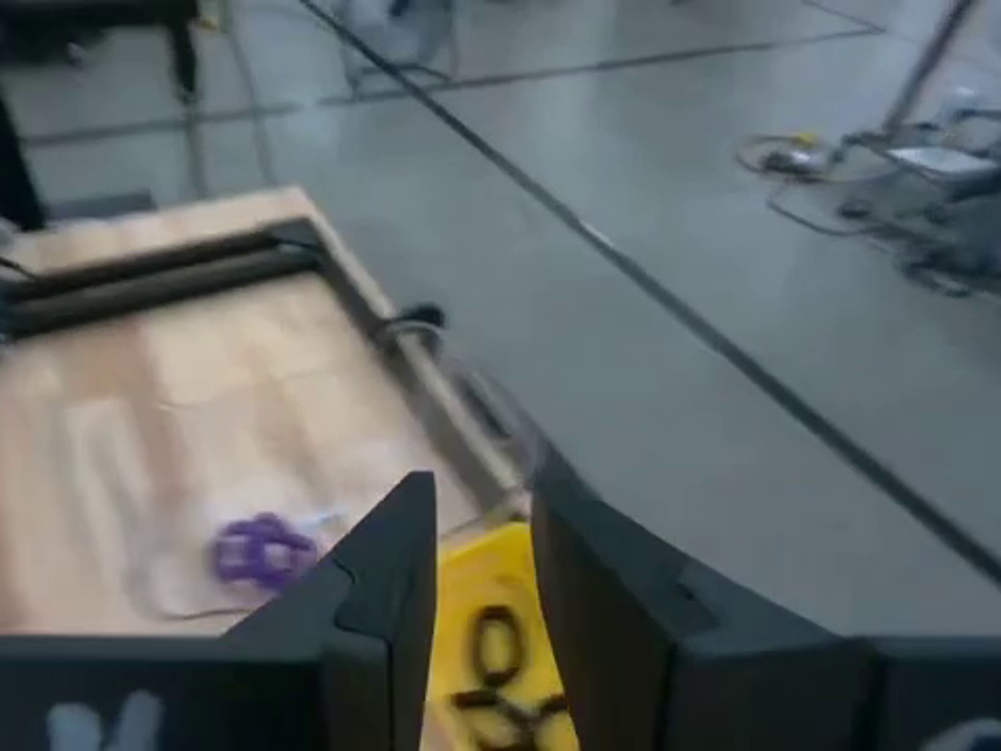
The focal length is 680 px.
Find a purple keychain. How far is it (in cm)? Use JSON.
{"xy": [261, 551], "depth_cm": 46.4}
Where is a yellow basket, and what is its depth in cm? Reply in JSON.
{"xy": [484, 580], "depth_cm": 46.2}
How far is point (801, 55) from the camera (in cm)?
400.0
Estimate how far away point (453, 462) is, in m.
0.55
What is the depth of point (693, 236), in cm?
251.8
